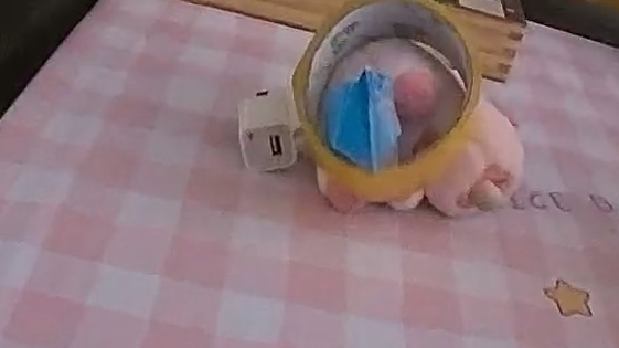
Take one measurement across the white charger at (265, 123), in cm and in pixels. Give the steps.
True size ≈ 4.2 cm
Edge pixels: (262, 91), (270, 171)
Size in the image = √((270 − 262)² + (171 − 91)²) = 80 px
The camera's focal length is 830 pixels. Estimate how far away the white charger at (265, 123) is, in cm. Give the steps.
Depth = focal length × true size / size in the image = 830 × 4.2 / 80 = 43.6 cm
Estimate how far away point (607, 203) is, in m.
0.473
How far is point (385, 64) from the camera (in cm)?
37.1
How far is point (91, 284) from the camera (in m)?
0.321
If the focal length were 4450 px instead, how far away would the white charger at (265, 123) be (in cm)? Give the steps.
Depth = focal length × true size / size in the image = 4450 × 4.2 / 80 = 233.6 cm
